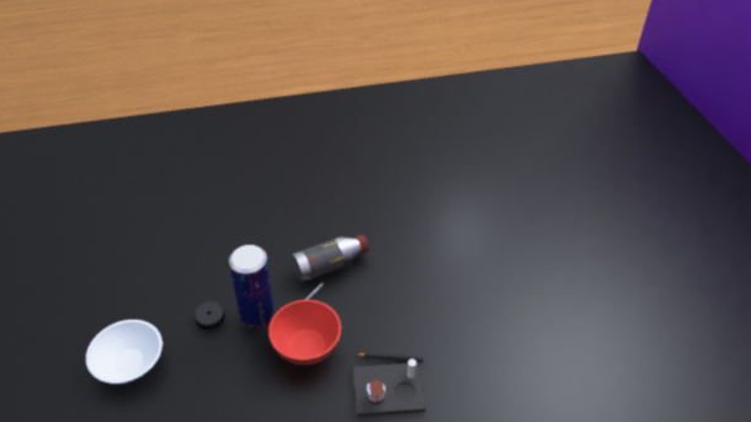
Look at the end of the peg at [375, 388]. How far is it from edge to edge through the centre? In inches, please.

1.0 inches

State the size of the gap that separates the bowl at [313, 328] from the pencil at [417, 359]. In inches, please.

1.4 inches

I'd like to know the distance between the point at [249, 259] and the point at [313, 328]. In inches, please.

6.1 inches

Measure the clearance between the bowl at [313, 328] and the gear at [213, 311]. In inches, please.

3.5 inches

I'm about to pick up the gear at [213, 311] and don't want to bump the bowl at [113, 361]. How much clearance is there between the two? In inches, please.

2.3 inches

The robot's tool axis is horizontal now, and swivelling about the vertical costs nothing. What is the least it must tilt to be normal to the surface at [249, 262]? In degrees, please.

89°

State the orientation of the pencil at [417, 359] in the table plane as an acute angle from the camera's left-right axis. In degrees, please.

4°

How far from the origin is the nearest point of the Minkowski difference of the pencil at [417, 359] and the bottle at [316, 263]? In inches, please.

6.0 inches

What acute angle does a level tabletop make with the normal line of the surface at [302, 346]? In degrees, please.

90°

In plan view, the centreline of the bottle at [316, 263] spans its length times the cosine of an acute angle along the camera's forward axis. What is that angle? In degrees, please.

62°

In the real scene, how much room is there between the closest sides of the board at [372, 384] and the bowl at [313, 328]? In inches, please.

1.4 inches

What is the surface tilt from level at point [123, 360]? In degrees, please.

1°

